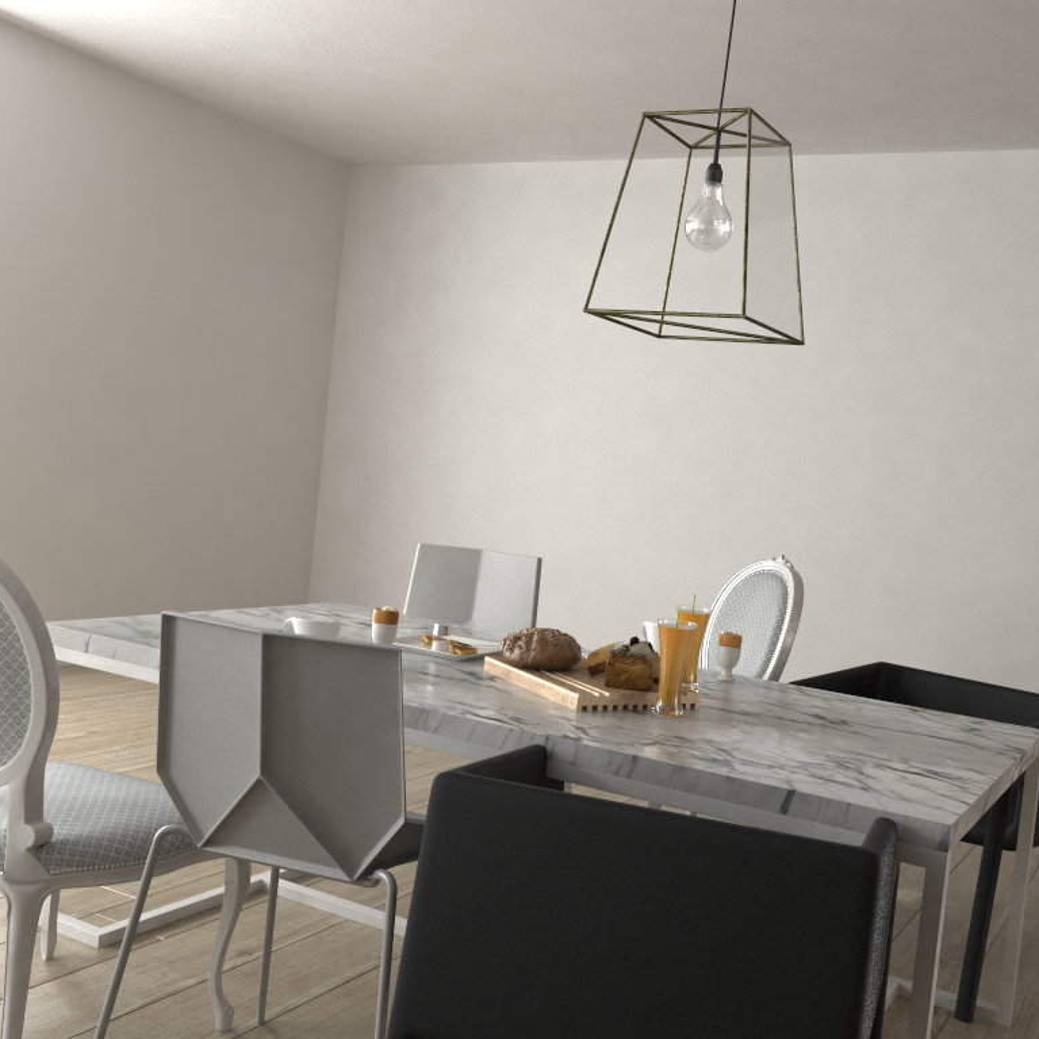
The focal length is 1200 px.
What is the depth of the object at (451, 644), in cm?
252.6
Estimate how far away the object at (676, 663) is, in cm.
207.7
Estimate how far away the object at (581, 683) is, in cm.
225.9
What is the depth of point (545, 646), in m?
2.249
